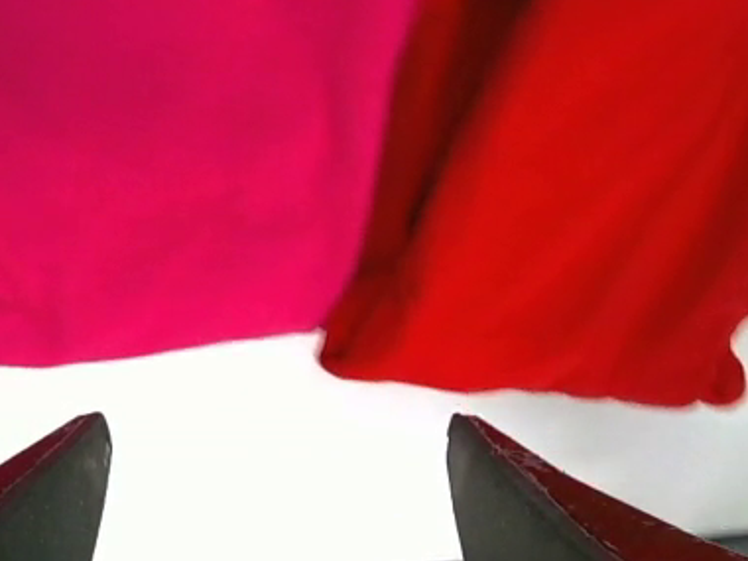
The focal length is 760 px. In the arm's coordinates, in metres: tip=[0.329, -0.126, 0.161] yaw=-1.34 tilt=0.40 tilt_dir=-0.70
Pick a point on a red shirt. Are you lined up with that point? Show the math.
Red shirt: at (636, 130)
Spot straight below the gripper: (136, 168)
Gap right in the image: about 0.165 m
Gap up in the image: about 0.006 m
Image right, in the arm's axes = (cos(yaw), sin(yaw)) = (cos(-1.34), sin(-1.34)) = (0.229, -0.973)
Image up, in the arm's axes = (-sin(yaw), cos(yaw)) = (0.973, 0.229)
Move = gap right * image right + gap up * image up = 0.165 * (0.229, -0.973) + 0.006 * (0.973, 0.229) = (0.044, -0.159) m
New position = tip + move = (0.329, -0.126) + (0.044, -0.159) = (0.373, -0.285) m
Length of the move = sqrt(0.044^2 + (-0.159)^2) = 0.165 m
Lined up (within 0.02 m)? 0.165 >= 0.02, so no
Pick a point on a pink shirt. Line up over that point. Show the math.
Pink shirt: at (26, 89)
Spot straight below the gripper: (136, 168)
Gap right in the image: about -0.029 m
Gap up in the image: about 0.027 m
Image right, in the arm's axes = (cos(yaw), sin(yaw)) = (cos(-1.34), sin(-1.34)) = (0.229, -0.973)
Image up, in the arm's axes = (-sin(yaw), cos(yaw)) = (0.973, 0.229)
Move = gap right * image right + gap up * image up = -0.029 * (0.229, -0.973) + 0.027 * (0.973, 0.229) = (0.020, 0.034) m
New position = tip + move = (0.329, -0.126) + (0.020, 0.034) = (0.349, -0.092) m
Length of the move = sqrt(0.020^2 + 0.034^2) = 0.039 m
Lined up already (within 0.02 m)? 0.039 >= 0.02, so no
